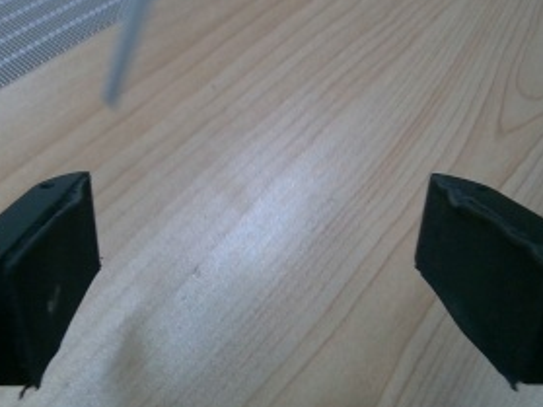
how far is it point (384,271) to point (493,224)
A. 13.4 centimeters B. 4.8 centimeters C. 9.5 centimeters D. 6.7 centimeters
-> D
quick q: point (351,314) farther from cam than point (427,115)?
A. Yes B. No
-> B
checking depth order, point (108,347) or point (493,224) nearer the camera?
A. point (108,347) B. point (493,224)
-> B
